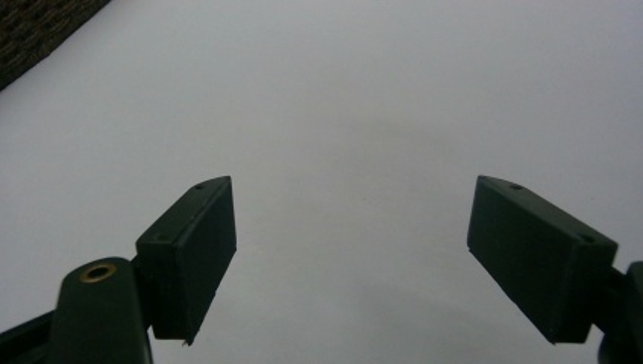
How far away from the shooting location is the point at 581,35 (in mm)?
218

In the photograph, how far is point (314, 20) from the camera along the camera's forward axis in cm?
28.5

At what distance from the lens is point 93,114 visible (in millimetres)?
278

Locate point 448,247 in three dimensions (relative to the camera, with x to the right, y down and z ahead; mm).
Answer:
(63, 33, 164)

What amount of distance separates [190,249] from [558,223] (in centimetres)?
7.8

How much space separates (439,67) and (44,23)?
39.3 cm

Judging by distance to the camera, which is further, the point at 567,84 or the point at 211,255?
the point at 567,84

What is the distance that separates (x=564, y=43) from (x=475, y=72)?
0.203 feet

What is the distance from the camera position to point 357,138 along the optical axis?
0.690 ft

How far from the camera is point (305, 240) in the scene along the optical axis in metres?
0.181

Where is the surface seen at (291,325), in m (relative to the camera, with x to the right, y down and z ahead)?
(-0.014, 0.070, 0.159)

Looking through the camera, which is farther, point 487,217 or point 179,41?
point 179,41

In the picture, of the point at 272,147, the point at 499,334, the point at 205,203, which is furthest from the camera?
the point at 272,147

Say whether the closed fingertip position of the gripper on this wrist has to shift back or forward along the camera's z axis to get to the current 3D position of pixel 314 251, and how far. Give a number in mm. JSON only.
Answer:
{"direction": "forward", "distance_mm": 64}

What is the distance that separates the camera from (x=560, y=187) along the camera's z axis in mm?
169

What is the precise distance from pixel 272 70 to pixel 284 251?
15.1 cm

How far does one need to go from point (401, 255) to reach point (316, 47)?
18.1 cm

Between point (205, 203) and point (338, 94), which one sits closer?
point (205, 203)

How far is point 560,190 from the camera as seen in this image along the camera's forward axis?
6.62 inches

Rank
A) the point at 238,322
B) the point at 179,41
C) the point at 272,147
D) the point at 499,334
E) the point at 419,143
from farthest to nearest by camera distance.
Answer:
the point at 179,41 > the point at 272,147 > the point at 419,143 > the point at 238,322 > the point at 499,334

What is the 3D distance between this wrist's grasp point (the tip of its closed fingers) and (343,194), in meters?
0.079

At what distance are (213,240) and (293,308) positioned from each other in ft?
0.307

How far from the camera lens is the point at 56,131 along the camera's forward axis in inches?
10.89

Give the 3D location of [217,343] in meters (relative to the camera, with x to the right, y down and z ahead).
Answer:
(-0.051, 0.080, 0.161)

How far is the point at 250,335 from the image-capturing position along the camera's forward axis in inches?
6.30

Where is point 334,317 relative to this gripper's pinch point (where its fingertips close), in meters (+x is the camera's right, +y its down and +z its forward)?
(-0.002, 0.059, 0.045)

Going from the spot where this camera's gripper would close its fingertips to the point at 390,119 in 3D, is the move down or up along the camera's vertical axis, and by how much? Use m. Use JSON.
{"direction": "up", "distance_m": 0.047}
